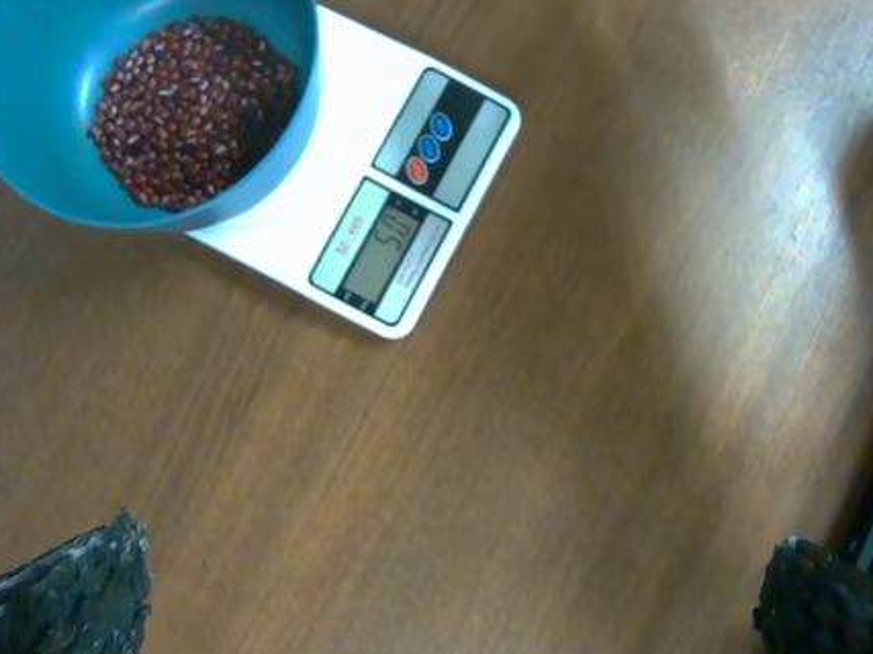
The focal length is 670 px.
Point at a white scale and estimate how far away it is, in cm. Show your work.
Location: (352, 231)
Endpoints: (297, 291), (424, 55)
Apparent span = √((424 − 297)² + (291 − 55)²) = 268 px
Actual span ≈ 15.3 cm
Distance = focal length × actual span ÷ apparent span = 670 × 15.3 ÷ 268 = 38.2 cm
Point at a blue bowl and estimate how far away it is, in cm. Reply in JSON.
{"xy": [62, 17], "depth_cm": 33.7}
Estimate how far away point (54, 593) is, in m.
0.07
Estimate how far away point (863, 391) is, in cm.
36.4
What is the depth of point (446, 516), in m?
0.36
